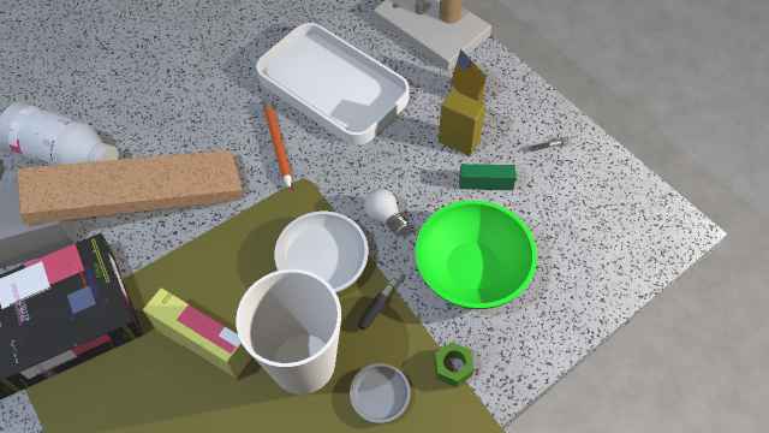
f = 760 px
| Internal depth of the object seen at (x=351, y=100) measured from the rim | 1.5 centimetres |
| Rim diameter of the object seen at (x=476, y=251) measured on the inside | 10.5 centimetres |
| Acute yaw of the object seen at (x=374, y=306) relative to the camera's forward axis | 35 degrees |
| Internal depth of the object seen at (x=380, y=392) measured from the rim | 0.7 centimetres |
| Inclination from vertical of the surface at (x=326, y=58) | 90 degrees |
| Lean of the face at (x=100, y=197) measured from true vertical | 73 degrees |
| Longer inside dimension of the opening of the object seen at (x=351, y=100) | 15.5 centimetres |
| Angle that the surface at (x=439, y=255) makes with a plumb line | 59 degrees |
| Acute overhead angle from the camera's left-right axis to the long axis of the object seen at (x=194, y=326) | 31 degrees |
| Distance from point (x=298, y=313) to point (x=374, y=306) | 7.5 centimetres |
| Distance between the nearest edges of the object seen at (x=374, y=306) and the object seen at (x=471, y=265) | 2.1 centimetres |
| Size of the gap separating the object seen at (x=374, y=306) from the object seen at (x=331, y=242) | 2.4 centimetres |
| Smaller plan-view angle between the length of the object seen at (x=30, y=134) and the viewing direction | 66 degrees |
